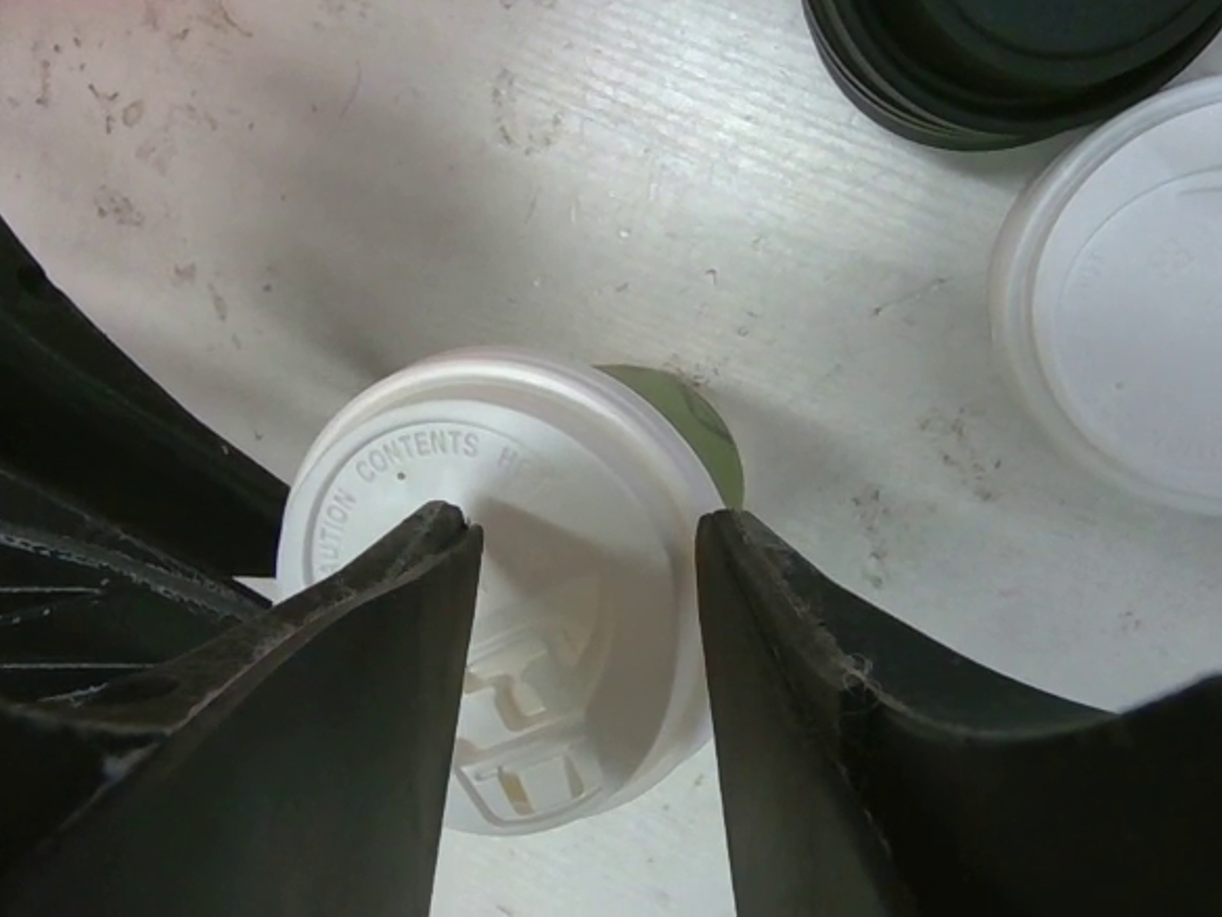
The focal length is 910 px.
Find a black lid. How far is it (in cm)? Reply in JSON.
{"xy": [1003, 21], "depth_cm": 16.5}
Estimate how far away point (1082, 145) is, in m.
0.185
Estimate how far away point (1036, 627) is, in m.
0.243
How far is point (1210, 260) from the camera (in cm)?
17.4
